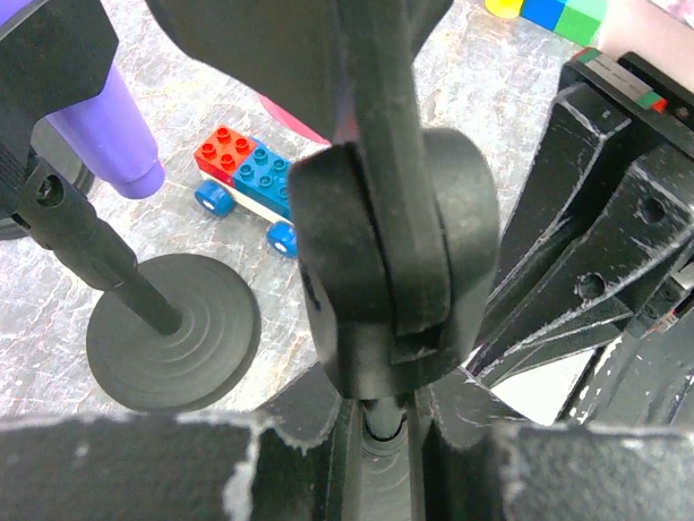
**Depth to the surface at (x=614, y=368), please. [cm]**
33.5 centimeters

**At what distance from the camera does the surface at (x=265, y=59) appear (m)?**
0.069 meters

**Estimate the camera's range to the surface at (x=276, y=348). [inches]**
13.4 inches

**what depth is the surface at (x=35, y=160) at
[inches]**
6.7 inches

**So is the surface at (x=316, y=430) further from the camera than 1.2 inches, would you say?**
Yes

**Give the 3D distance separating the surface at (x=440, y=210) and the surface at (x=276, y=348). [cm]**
29.6 centimeters

